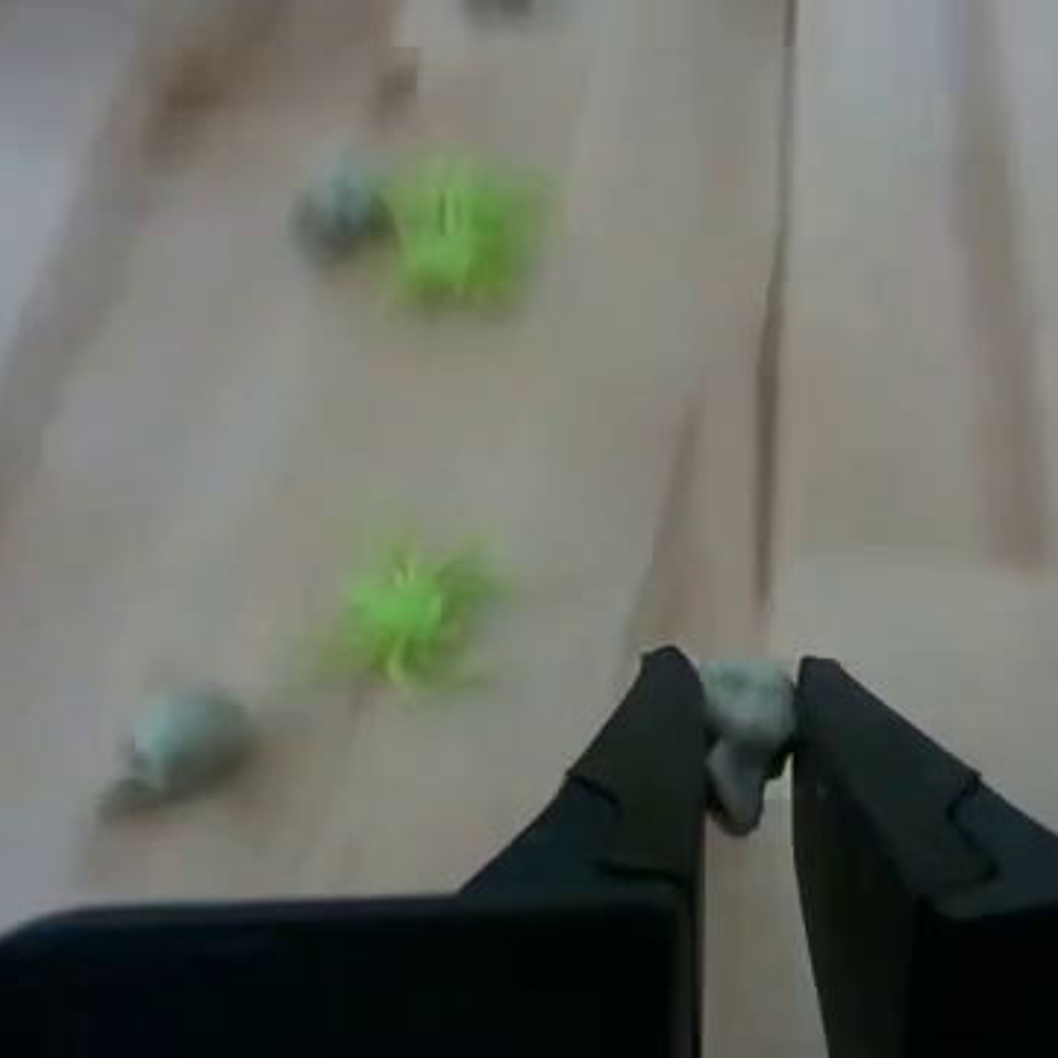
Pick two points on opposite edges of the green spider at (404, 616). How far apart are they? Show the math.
True span ≈ 1.9 cm
Opposite edges: (349, 587), (461, 647)
Span in the image = √((461 - 349)² + (647 - 587)²) = 127 px
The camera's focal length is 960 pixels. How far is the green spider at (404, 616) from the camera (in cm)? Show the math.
Distance = focal length × true span / span in the image = 960 × 1.9 / 127 = 14.4 cm
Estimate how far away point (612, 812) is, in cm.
6.9
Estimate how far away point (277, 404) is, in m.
0.16
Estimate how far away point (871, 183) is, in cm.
18.5
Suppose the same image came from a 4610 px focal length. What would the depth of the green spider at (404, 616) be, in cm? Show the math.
Distance = focal length × true span / span in the image = 4610 × 1.9 / 127 = 69.0 cm
